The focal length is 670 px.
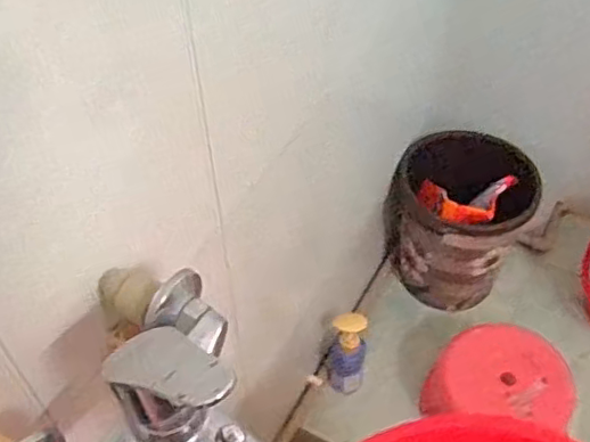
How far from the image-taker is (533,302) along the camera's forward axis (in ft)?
4.75

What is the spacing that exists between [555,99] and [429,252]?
1.754 feet

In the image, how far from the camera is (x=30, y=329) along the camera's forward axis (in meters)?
0.50

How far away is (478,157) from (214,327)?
0.96 meters

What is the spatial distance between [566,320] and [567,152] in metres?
0.43

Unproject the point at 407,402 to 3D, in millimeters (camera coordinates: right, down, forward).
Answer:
(214, 346, 1282)

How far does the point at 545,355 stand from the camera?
1185mm

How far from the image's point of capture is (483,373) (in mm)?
1175

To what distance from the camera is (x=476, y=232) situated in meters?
1.25

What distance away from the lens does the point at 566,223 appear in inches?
58.62

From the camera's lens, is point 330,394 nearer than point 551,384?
No

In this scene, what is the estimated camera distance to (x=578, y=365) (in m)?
1.31

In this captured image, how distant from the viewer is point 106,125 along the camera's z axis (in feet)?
1.81

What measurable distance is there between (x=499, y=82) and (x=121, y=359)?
1.33 metres

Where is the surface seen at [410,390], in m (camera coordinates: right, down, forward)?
(0.222, 0.325, 1.294)

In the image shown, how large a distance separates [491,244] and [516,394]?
279mm

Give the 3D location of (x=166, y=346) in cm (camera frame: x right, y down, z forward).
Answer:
(-7.5, 7.4, 39.9)

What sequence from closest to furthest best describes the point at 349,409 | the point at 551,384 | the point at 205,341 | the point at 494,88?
the point at 205,341, the point at 551,384, the point at 349,409, the point at 494,88

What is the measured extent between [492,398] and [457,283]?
25.2 cm

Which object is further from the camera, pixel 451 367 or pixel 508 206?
pixel 508 206

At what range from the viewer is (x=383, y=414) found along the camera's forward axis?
127.3 centimetres

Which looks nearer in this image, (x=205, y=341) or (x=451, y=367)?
(x=205, y=341)

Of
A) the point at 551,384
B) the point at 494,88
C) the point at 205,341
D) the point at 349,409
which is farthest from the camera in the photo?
the point at 494,88
